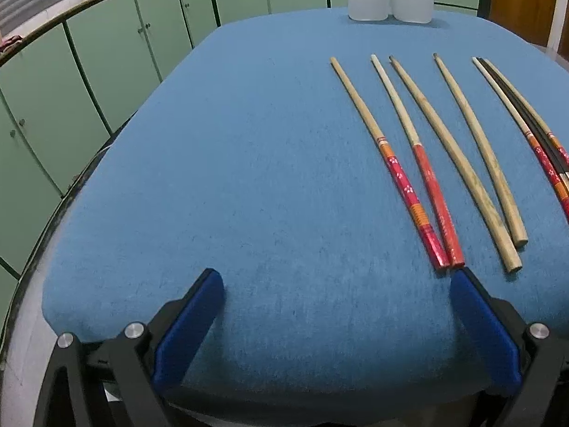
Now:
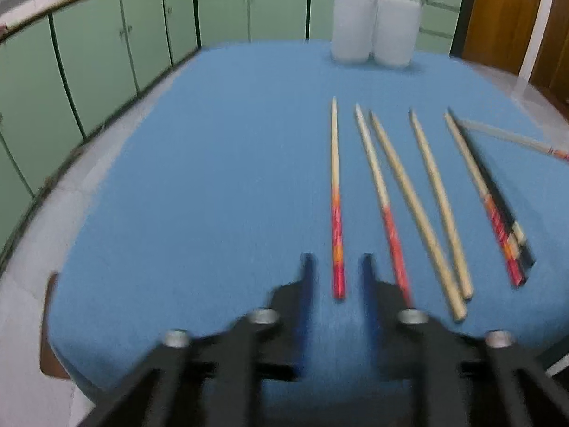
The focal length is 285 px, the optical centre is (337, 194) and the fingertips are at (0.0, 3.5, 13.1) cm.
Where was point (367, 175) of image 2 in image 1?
[392, 114]
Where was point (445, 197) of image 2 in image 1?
[482, 131]
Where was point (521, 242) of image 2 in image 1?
out of view
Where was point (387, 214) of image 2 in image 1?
[419, 152]
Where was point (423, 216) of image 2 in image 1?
[460, 151]
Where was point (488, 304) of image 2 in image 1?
[544, 250]
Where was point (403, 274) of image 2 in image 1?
[444, 215]
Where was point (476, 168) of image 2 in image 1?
[513, 105]
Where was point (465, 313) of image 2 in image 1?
[519, 262]
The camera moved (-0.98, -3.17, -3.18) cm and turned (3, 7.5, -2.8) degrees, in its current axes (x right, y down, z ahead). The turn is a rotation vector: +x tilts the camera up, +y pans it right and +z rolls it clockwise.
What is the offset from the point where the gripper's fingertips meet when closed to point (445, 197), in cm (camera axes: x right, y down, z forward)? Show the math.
Match in image 1: (482, 131)
Lens distortion: too large to triangulate
Depth by eye ≈ 21.6 cm
Right of the camera ≈ 8.6 cm
Down from the camera ≈ 0.2 cm
From the fingertips = (right, down, depth) - fingertips = (8.6, 0.2, 21.6) - (0.0, 3.5, 13.1) = (8.6, -3.3, 8.5) cm
Between the fingers? no
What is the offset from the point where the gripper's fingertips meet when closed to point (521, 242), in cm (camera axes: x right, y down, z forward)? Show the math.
Match in image 1: out of view, so can't triangulate
Depth by eye ≈ 18.8 cm
Right of the camera ≈ 14.5 cm
Down from the camera ≈ 3.7 cm
From the fingertips = (right, down, depth) - fingertips = (14.5, 3.7, 18.8) - (0.0, 3.5, 13.1) = (14.5, 0.2, 5.7) cm
Between the fingers? no
